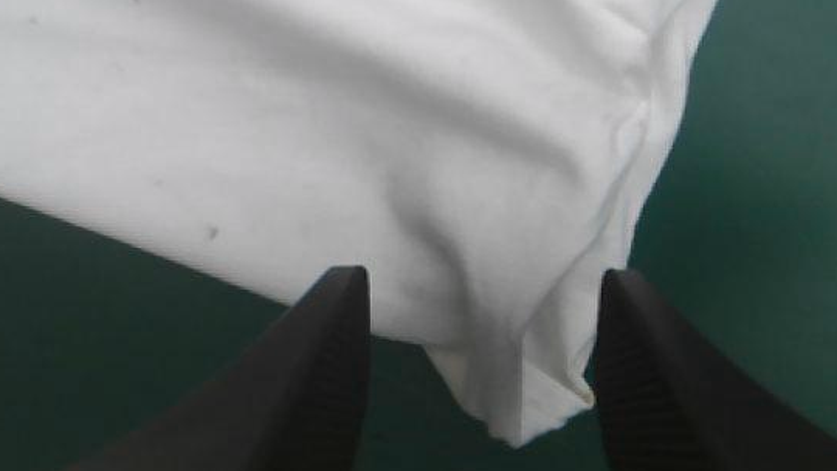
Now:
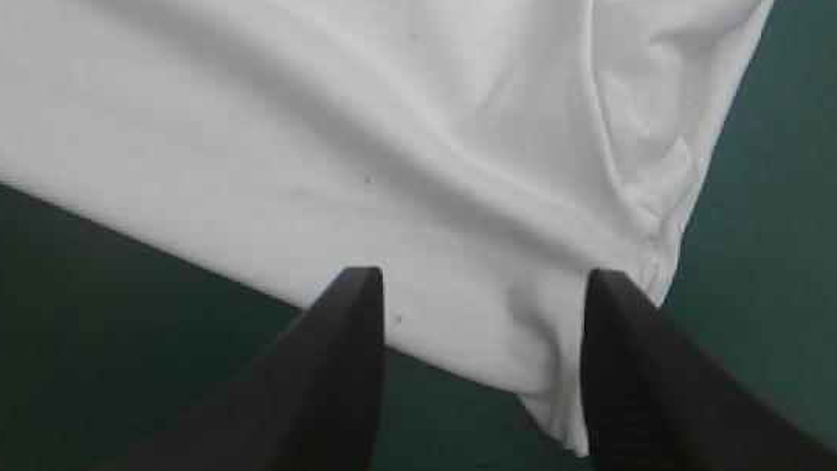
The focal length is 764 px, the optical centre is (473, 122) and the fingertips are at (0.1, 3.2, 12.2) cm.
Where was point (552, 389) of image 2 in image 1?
[461, 342]
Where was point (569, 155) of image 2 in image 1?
out of view
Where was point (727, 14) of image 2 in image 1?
out of view
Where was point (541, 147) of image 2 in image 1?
out of view
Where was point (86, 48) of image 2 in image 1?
out of view
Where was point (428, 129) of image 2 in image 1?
out of view
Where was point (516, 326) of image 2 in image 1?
[404, 236]
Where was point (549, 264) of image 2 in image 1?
[448, 130]
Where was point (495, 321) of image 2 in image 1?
[370, 228]
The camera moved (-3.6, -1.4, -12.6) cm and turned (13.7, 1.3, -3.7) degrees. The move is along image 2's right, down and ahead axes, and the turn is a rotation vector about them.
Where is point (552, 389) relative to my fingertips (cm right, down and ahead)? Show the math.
Match in image 1: (461, 342)
Lens distortion: small
Corrected for the turn = (461, 342) rotated by (-13.7, -1.3, 3.7) degrees = (419, 557)
Disparity in y = 557 - 389 = 168 px
Pixels from centre = 557 - 122 = 435 px
Depth = (focal length * move down - pixels from centre * move ahead) / disparity = (764 * (-1.4) - 435 * (-12.6)) / 168 = (-1069.6 - (-5481)) / 168 = 4411.4 / 168 = 26.3 cm
Right of the camera = (x - centre x) * depth / focal length = (552 - 473) * 26.3 / 764 = 2.7 cm
Down from the camera = (y - centre y) * depth / focal length = (389 - 122) * 26.3 / 764 = 9.2 cm
Offset = (right, down, depth) - fingertips = (2.7, 9.2, 26.3) - (0.1, 3.2, 12.2) = (2.6, 6.0, 14.1) cm
If I closed now, would that point be between the fingertips? no
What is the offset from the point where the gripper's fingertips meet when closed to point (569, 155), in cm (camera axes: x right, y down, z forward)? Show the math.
Match in image 1: out of view, so can't triangulate
Depth by eye ≈ 26.5 cm
Right of the camera = (x - centre x) * depth / focal length = (569 - 473) * 26.5 / 764 = 3.3 cm
Down from the camera = (y - centre y) * depth / focal length = (155 - 122) * 26.5 / 764 = 1.1 cm
Offset = (right, down, depth) - fingertips = (3.3, 1.1, 26.5) - (0.1, 3.2, 12.2) = (3.2, -2.1, 14.3) cm
If I closed now, would that point be between the fingertips? no
